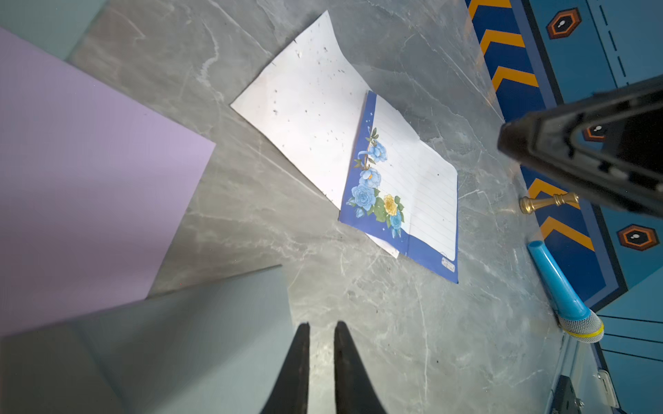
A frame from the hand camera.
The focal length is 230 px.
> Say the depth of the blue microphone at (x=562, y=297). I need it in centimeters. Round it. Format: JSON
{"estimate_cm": 38}
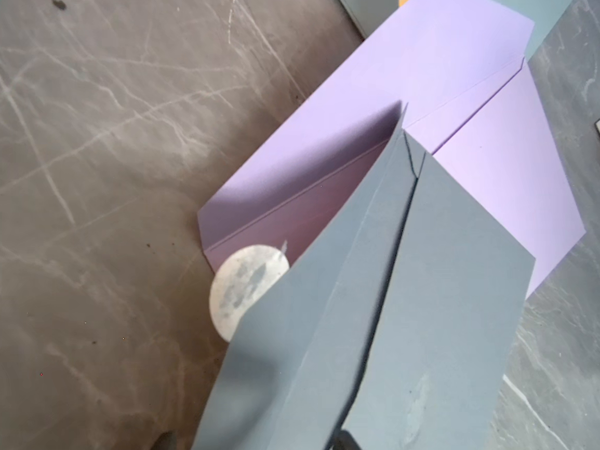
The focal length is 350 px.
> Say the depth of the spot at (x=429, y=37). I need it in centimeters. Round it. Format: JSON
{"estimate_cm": 15}
